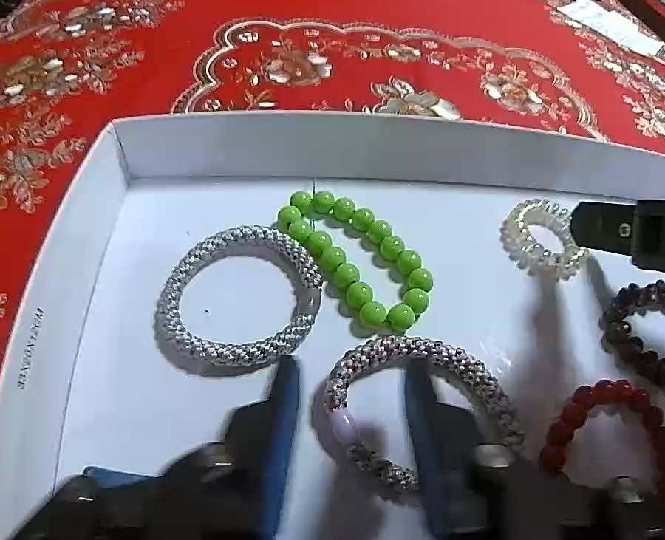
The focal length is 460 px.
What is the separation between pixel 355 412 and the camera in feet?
0.469

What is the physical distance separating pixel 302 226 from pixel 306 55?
0.169 m

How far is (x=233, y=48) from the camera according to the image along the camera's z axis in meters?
0.286

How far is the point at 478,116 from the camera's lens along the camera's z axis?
257 mm

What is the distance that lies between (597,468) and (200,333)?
0.492ft

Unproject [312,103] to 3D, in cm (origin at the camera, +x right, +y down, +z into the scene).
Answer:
(-1.2, -9.5, 24.8)

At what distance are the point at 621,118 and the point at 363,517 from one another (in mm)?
330

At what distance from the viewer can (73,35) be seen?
0.304 meters

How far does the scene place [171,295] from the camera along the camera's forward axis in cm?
16.0

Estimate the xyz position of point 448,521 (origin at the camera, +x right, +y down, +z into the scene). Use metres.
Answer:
(0.018, 0.040, 0.063)

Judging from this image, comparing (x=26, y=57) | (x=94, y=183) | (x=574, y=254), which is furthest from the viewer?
(x=26, y=57)

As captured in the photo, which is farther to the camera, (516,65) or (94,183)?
(516,65)

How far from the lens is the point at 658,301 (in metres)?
0.172

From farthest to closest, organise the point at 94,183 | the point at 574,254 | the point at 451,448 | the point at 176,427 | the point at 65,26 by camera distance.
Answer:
the point at 65,26 > the point at 574,254 > the point at 94,183 > the point at 176,427 > the point at 451,448

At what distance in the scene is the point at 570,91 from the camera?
0.299 meters

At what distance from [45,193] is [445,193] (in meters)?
0.197

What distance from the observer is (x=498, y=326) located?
0.166 m

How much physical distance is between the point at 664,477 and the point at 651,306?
8.4 cm

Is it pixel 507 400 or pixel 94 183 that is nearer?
pixel 507 400

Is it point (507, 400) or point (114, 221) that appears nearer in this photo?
point (507, 400)

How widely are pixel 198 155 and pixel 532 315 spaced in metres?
0.157

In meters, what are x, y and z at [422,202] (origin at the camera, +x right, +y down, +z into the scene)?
(0.041, -0.030, 0.202)

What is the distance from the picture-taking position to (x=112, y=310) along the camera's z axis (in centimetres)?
15.8
